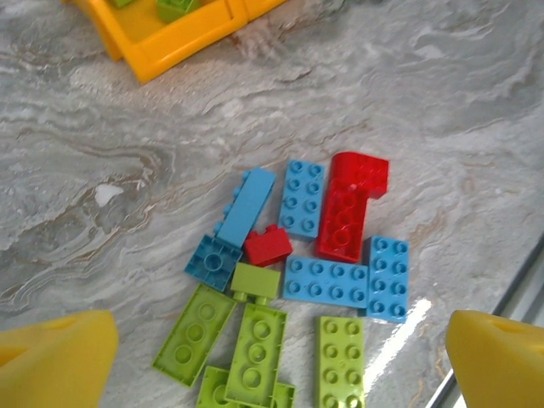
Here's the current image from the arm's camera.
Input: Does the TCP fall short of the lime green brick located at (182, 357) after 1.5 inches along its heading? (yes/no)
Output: Yes
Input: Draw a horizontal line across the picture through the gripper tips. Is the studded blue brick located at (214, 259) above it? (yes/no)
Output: Yes
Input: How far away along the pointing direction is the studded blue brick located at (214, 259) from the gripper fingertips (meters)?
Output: 0.13 meters
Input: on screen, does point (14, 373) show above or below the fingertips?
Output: Below
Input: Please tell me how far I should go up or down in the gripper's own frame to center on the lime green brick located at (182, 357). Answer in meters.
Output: Down: 0.12 meters
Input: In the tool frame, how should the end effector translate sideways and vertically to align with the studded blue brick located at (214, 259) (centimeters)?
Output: Left: 5 centimeters and down: 7 centimeters
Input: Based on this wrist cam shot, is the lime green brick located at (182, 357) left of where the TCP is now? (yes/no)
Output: Yes
